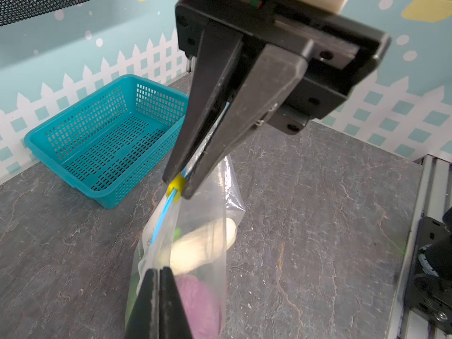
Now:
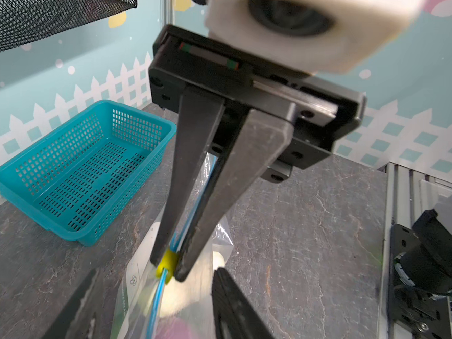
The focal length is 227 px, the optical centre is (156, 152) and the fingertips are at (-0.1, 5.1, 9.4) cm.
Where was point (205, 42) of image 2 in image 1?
out of view
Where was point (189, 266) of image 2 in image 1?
[195, 184]
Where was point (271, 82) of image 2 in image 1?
[293, 22]
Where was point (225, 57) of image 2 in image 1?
out of view
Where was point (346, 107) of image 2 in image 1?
[367, 48]
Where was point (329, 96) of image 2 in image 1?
[350, 36]
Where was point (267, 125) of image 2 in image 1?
[281, 59]
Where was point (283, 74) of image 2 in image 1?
[306, 13]
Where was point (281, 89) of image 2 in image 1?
[302, 29]
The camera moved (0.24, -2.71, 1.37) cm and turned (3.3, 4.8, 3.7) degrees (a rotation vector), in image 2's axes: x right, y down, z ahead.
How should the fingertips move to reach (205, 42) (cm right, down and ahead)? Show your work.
Same point in image 1: out of view, so can't triangulate
Depth by eye ≈ 11.0 cm
Right of the camera ≈ 2.4 cm
Down from the camera ≈ -5.0 cm
Offset = (right, down, depth) − fingertips = (2.4, -5.0, 11.0) − (-0.1, 5.1, 9.4) = (2.5, -10.1, 1.6) cm
Would the fingertips close on that exact spot? no
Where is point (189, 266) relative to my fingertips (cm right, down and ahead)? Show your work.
Same point in image 1: (195, 184)
Lens distortion: small
With the camera's turn undone = (195, 184) rotated by (-3.3, -4.8, -3.7) degrees = (178, 195)
Disparity in y = 195 − 266 = -71 px
Pixels from centre = 195 − 152 = 43 px
Depth = (focal length × move down − pixels from centre × move ahead) ÷ disparity = (227 × (-2.71) − 43 × 1.37) ÷ (-71) = (-615.17 − 58.91) ÷ (-71) = -674.08 ÷ (-71) = 9.5 cm
Right of the camera ≈ 1.4 cm
Down from the camera ≈ 4.5 cm
Offset = (right, down, depth) − fingertips = (1.4, 4.5, 9.5) − (-0.1, 5.1, 9.4) = (1.5, -0.6, 0.1) cm
Would the fingertips close on that exact spot? yes
